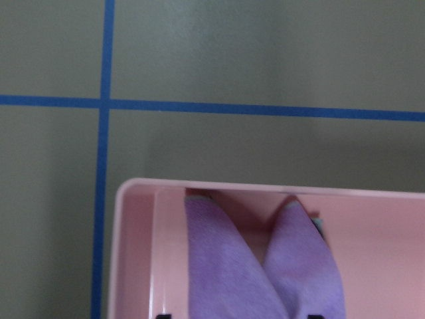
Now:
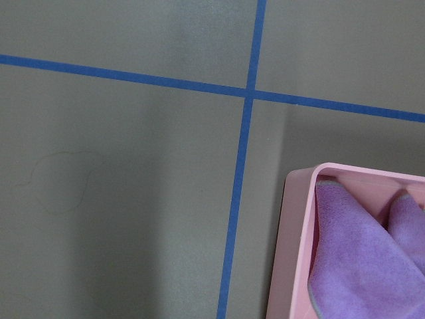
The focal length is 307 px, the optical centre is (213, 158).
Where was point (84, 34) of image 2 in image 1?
out of view
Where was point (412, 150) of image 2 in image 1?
[301, 150]
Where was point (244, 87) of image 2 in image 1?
[98, 97]
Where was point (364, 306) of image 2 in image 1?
out of view
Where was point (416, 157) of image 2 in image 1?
[306, 158]
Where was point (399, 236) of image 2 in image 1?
[274, 255]
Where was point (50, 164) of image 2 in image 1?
out of view
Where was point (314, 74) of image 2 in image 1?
[177, 74]
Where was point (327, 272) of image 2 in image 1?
[196, 303]
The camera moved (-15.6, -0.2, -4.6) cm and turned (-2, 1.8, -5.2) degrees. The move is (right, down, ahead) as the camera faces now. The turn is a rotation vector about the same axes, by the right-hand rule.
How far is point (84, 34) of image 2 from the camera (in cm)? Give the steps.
Same point in image 1: out of view, so can't triangulate
Estimated depth ≈ 34.1 cm
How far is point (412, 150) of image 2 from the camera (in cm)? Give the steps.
Same point in image 1: (301, 150)
Lens distortion: small
With the camera's turn undone = (301, 150) rotated by (2, -1.8, 5.2) degrees = (292, 147)
Shift in x = 292 - 412 = -120 px
Pixels from centre = 292 - 213 = 79 px
Depth = (focal length * move right - pixels from centre * move ahead) / shift = (307 * (-15.6) - 79 * (-4.6)) / (-120) = (-4789.2 - (-363.4)) / (-120) = -4425.8 / (-120) = 36.9 cm
